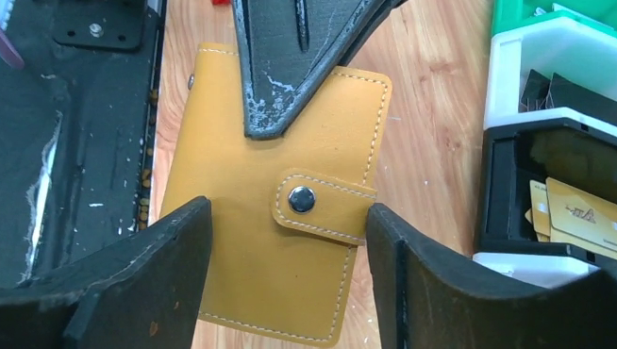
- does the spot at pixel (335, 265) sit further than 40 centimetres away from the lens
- No
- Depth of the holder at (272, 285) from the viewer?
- 14.8 centimetres
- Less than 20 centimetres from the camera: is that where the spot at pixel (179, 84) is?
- No
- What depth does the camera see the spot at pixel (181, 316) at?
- 11.6 centimetres
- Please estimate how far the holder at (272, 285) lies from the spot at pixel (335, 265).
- 2.4 centimetres
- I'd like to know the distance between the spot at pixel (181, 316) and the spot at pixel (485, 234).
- 27.4 centimetres
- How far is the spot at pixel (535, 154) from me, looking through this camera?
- 37.3 centimetres
